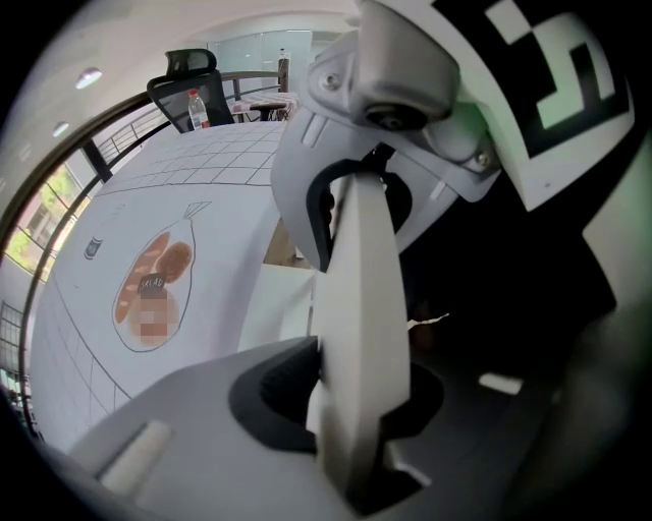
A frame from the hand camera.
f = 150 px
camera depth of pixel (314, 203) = 8.2 cm.
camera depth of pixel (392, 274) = 7.3 cm.
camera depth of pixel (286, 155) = 6.2 cm.
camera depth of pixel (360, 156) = 6.2 cm.
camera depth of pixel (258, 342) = 11.3 cm.
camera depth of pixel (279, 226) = 17.1 cm.
